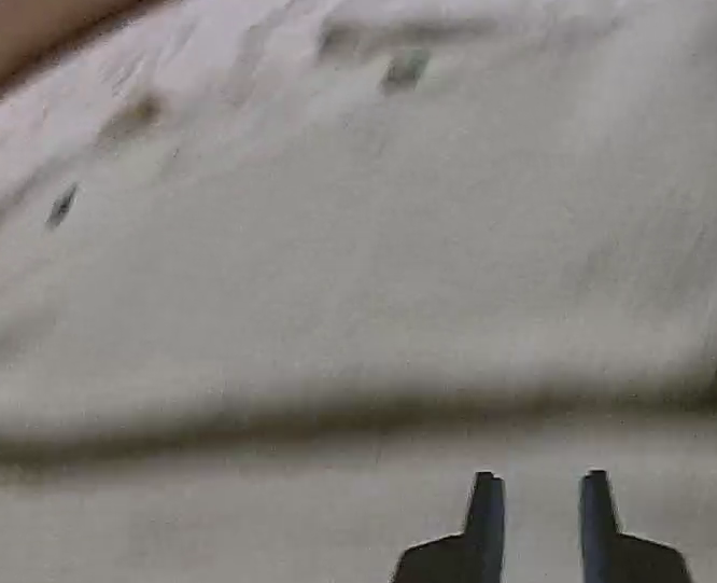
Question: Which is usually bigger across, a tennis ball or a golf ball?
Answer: a tennis ball

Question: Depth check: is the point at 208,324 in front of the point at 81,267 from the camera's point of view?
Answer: Yes.

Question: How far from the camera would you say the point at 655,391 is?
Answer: Along the camera's viewing axis, the point at 655,391 is 0.148 m out.

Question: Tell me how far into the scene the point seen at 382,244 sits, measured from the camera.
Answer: From the viewpoint of this photo, the point seen at 382,244 is 0.230 m away.

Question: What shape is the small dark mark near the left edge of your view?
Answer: a thin, slanted diamond

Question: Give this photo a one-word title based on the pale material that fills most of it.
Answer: Cloth

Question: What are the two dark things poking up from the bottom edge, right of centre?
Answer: They are the two fingers of your gripper.

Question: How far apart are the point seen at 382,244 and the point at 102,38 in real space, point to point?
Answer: Between the point seen at 382,244 and the point at 102,38, the distance is 0.579 m.

